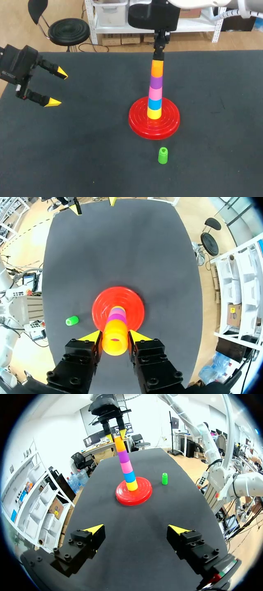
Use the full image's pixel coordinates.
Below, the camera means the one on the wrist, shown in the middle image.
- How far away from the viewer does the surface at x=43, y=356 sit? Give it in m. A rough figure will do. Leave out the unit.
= 0.92
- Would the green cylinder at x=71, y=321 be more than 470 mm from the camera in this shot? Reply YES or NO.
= NO.
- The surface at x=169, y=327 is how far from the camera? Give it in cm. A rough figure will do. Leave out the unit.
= 35
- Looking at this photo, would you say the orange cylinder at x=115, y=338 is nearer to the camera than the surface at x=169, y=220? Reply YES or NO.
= YES.
